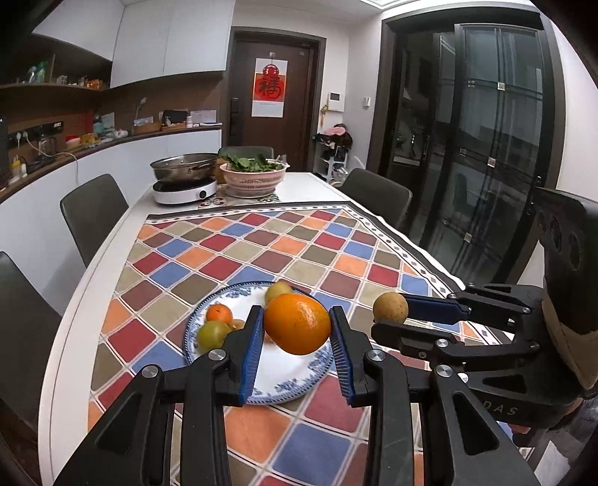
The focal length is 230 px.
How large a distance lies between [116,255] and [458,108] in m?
1.813

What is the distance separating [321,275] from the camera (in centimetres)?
44.9

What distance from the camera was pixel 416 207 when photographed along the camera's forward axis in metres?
1.573

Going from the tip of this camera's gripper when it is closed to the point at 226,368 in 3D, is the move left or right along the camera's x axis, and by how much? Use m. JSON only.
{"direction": "left", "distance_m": 0.026}

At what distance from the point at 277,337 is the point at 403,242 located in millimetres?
592

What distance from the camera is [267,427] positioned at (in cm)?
20.1

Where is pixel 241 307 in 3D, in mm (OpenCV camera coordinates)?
(-87, 85, 351)

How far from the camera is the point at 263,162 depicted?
85.5cm

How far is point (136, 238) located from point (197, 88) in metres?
1.791

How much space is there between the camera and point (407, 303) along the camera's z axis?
14.9cm

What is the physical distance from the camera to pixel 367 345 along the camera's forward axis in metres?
0.088

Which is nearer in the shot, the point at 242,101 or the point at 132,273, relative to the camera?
the point at 132,273

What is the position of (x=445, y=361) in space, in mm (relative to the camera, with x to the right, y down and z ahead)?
(76, 55, 91)

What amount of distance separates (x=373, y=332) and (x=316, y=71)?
8.286 ft

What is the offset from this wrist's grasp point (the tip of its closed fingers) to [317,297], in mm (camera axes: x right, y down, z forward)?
(37, 41, 264)

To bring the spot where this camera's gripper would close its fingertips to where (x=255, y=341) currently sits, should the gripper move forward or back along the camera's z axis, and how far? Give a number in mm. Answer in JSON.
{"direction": "back", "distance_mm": 34}

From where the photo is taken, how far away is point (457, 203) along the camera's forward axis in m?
1.177

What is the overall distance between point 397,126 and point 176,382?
216.9 cm

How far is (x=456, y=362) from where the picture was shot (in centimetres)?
8.6

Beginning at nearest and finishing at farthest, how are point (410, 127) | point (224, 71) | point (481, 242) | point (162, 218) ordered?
point (162, 218) < point (481, 242) < point (224, 71) < point (410, 127)

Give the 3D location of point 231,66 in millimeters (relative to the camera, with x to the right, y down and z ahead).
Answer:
(-619, -1779, 1576)

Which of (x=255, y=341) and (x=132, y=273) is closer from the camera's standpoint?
(x=255, y=341)

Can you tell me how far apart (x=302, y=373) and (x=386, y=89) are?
2083 mm

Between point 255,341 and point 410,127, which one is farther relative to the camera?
point 410,127

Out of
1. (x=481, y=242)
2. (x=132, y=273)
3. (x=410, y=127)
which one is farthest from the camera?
(x=410, y=127)

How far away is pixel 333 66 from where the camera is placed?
1752 mm

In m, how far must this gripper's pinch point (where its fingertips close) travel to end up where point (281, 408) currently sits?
0.172
